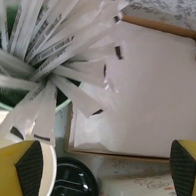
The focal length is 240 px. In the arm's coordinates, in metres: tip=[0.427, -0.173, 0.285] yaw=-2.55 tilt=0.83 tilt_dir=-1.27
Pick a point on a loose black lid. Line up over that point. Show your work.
Loose black lid: at (73, 185)
Going straight down, the gripper lands at: (52, 147)
Offset right in the picture ≈ 0.028 m
Offset up in the picture ≈ -0.048 m
Picture right, in the arm's axes = (cos(yaw), sin(yaw)) = (cos(-2.55), sin(-2.55)) = (-0.830, -0.558)
Picture up, in the arm's axes = (-sin(yaw), cos(yaw)) = (0.558, -0.830)
Move = offset right × picture right + offset up × picture up = 0.028 × (-0.830, -0.558) + (-0.048) × (0.558, -0.830) = (-0.050, 0.024) m
Target = tip + move = (0.427, -0.173) + (-0.050, 0.024) = (0.377, -0.149) m
Length of the move = √((-0.050)² + 0.024²) = 0.055 m
Lined up already (within 0.02 m)? 0.055 ≥ 0.02, so no
